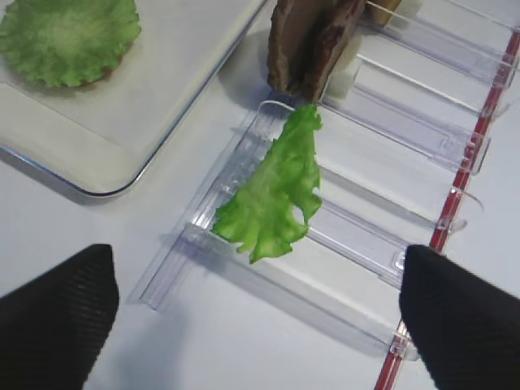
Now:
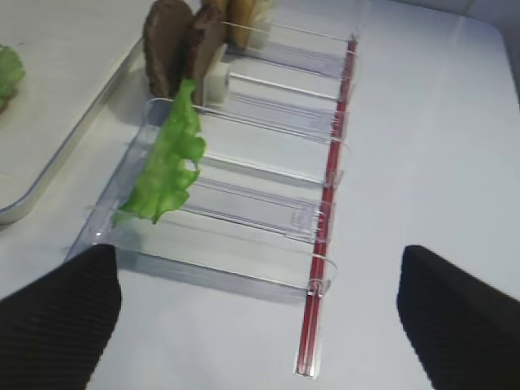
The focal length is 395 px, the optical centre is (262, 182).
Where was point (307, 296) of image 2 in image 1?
[388, 354]
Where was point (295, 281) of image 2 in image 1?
[379, 332]
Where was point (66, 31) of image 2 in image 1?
out of view
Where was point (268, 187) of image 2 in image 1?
[372, 213]
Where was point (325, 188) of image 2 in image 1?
[438, 230]
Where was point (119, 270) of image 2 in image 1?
[206, 274]
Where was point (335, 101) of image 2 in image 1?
[478, 114]
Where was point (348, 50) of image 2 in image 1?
[511, 44]
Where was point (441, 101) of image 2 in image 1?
out of view
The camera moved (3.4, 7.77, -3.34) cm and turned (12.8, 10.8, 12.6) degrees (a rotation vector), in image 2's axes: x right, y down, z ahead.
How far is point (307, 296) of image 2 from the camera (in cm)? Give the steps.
In image 1: (388, 354)
Lens distortion: small
Without the rotation = (388, 354) rotated by (-12.8, -10.8, -12.6) degrees = (367, 431)
Disparity in y = 431 - 296 = 135 px
Pixels from centre = 431 - 182 = 249 px
Depth = (focal length * move down - pixels from centre * move ahead) / disparity = (395 * 7.77 - 249 * (-3.34)) / 135 = (3069.15 - (-831.66)) / 135 = 3900.81 / 135 = 28.9 cm
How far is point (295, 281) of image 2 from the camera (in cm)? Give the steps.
In image 1: (379, 332)
Lens distortion: small
Without the rotation = (379, 332) rotated by (-12.8, -10.8, -12.6) degrees = (351, 409)
Disparity in y = 409 - 281 = 128 px
Pixels from centre = 409 - 182 = 227 px
Depth = (focal length * move down - pixels from centre * move ahead) / disparity = (395 * 7.77 - 227 * (-3.34)) / 128 = (3069.15 - (-758.18)) / 128 = 3827.33 / 128 = 29.9 cm
